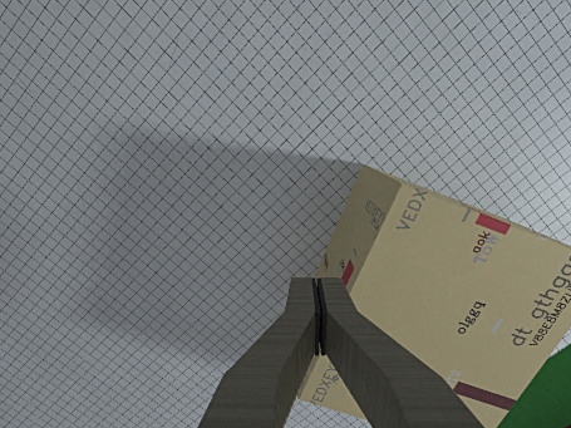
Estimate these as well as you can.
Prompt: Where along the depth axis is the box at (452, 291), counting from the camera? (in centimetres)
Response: It's about 17 centimetres away.

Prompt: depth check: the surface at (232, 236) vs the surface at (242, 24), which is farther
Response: It would be the surface at (232, 236).

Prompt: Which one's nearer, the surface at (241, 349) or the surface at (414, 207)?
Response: The surface at (414, 207) is closest.

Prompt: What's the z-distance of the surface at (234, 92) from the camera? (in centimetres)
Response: About 24 centimetres from the camera.

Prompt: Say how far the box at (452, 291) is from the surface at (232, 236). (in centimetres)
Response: ~18 centimetres

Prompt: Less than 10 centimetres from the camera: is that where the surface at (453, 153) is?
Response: nope

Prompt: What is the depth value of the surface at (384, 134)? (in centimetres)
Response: Roughly 24 centimetres.

